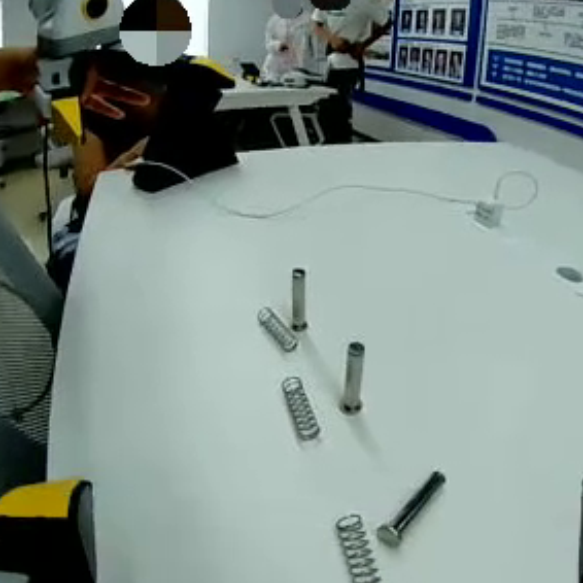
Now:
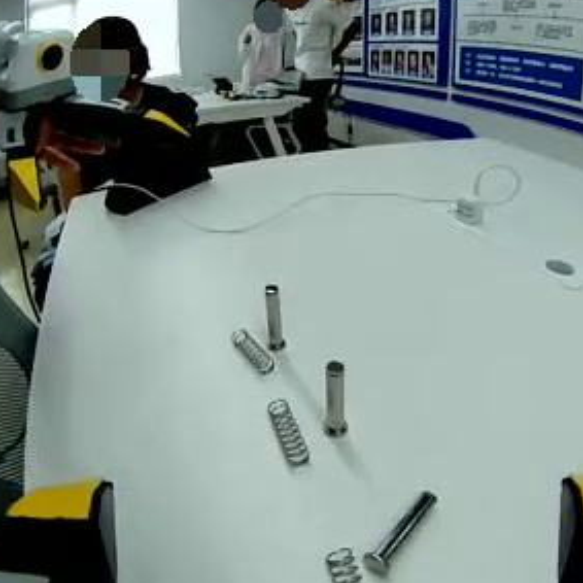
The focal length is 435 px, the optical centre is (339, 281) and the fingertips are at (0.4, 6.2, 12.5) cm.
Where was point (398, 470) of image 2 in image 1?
[409, 448]
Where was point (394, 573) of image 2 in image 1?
[405, 545]
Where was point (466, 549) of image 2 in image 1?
[470, 526]
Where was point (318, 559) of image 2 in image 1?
[328, 524]
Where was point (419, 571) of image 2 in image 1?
[425, 544]
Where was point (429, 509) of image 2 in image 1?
[439, 488]
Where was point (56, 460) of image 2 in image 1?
[76, 425]
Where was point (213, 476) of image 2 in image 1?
[230, 444]
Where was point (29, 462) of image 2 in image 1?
[53, 422]
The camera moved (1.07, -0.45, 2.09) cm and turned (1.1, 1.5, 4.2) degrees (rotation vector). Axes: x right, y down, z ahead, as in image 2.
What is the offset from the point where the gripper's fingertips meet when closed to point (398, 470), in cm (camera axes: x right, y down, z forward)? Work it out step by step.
In image 1: (409, 448)
Lens distortion: too large to triangulate
Depth by eye ≈ 26.0 cm
Right of the camera ≈ 3.8 cm
Down from the camera ≈ 12.2 cm
Offset = (right, down, depth) − fingertips = (3.8, 12.2, 26.0) − (0.4, 6.2, 12.5) = (3.4, 6.0, 13.5) cm
Between the fingers? no
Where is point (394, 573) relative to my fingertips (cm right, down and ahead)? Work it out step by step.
In image 1: (405, 545)
Lens distortion: too large to triangulate
Depth by eye ≈ 19.6 cm
Right of the camera ≈ 3.0 cm
Down from the camera ≈ 15.9 cm
Offset = (right, down, depth) − fingertips = (3.0, 15.9, 19.6) − (0.4, 6.2, 12.5) = (2.6, 9.7, 7.1) cm
Between the fingers? no
